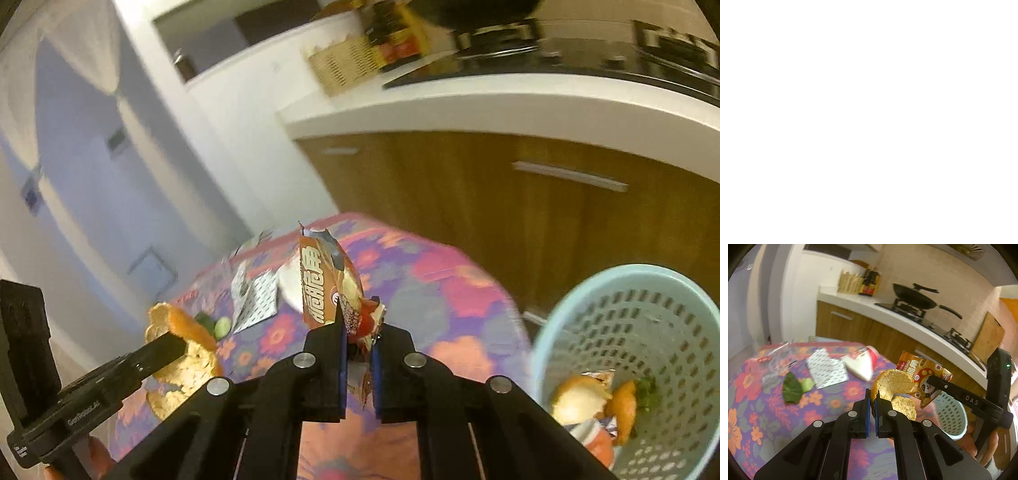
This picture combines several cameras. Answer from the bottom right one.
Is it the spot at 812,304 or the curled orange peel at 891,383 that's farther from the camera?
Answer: spot at 812,304
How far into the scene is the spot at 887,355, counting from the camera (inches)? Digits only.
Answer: 21.6
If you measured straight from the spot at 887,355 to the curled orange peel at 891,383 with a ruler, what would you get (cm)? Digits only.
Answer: 42.5
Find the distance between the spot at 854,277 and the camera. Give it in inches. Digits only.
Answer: 22.8
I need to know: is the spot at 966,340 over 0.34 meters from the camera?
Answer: Yes
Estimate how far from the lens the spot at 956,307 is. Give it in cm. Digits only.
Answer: 67.1
